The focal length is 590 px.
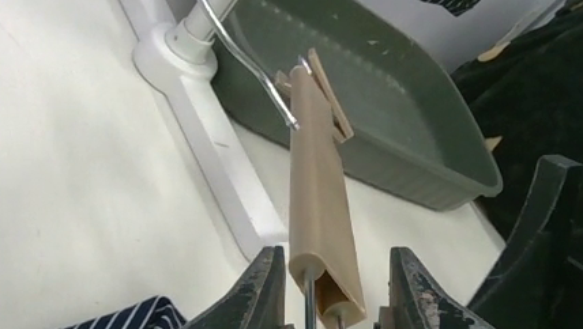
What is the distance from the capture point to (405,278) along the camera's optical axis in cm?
11.7

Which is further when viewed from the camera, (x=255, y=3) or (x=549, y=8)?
(x=549, y=8)

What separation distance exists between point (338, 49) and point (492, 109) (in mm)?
198

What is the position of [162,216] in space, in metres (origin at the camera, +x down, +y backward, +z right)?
(0.032, -0.366, -0.077)

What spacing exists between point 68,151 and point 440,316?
0.302 metres

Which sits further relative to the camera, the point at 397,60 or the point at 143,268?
the point at 397,60

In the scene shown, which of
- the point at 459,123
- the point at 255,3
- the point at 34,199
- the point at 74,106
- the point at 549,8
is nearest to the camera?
the point at 34,199

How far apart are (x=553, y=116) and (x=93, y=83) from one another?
0.483 meters

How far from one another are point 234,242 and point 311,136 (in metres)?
0.221

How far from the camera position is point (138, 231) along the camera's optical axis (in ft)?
1.141

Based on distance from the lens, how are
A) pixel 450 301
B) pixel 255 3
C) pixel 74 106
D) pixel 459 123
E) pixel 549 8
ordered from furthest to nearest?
pixel 549 8 → pixel 459 123 → pixel 255 3 → pixel 74 106 → pixel 450 301

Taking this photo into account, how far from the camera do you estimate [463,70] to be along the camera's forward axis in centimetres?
78.4

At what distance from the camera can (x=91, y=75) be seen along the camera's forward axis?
1.348ft

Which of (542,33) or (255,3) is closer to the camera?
(255,3)

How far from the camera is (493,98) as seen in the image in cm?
69.7

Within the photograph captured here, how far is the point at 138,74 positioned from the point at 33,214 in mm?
162

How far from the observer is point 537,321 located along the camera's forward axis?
0.273 meters

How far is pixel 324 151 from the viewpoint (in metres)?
0.183

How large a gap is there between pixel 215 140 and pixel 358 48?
34.7cm

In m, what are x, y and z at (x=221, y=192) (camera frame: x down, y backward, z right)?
(0.019, -0.405, -0.047)

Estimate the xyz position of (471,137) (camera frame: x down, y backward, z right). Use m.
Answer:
(-0.031, -0.664, 0.209)

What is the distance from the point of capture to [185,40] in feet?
1.432

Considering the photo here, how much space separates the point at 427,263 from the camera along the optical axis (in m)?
0.532
